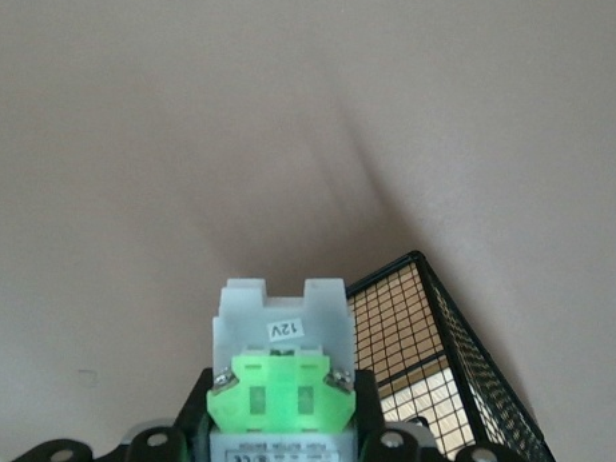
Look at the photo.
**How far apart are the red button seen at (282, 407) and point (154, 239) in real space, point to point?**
The distance is about 41.2 cm.

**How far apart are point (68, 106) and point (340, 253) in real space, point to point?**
The distance is about 28.5 cm.

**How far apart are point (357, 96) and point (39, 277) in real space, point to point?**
The distance is about 36.9 cm.

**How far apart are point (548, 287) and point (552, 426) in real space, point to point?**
The distance is about 19.5 cm.

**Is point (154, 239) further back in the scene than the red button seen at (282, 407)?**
Yes

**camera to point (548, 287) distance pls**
Around 53.0 cm.

